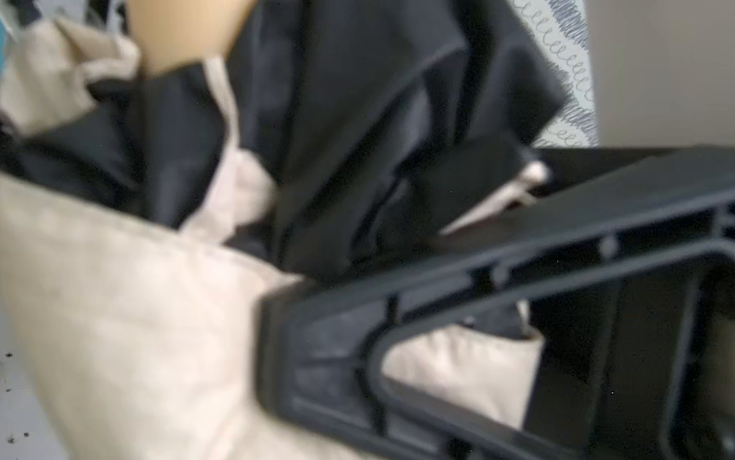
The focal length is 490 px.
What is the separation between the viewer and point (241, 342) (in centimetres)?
6.3

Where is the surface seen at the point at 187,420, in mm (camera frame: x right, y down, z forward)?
(-23, 23, 60)

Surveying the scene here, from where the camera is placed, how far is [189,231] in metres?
0.059

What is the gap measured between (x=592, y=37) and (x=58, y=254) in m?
0.123

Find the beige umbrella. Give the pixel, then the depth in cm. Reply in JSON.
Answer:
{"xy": [196, 405], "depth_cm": 6.1}

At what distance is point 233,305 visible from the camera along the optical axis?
6.2cm

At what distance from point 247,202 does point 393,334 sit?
0.025m

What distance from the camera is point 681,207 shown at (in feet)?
0.223

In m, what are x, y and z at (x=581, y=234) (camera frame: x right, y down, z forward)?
(0.029, 0.001, 0.067)

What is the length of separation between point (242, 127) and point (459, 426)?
1.91 inches

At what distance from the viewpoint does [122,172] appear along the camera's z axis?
0.057m

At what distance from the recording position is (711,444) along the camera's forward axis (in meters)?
0.073

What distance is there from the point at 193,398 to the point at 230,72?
0.038m

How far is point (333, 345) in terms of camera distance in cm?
6.5

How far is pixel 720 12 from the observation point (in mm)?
99
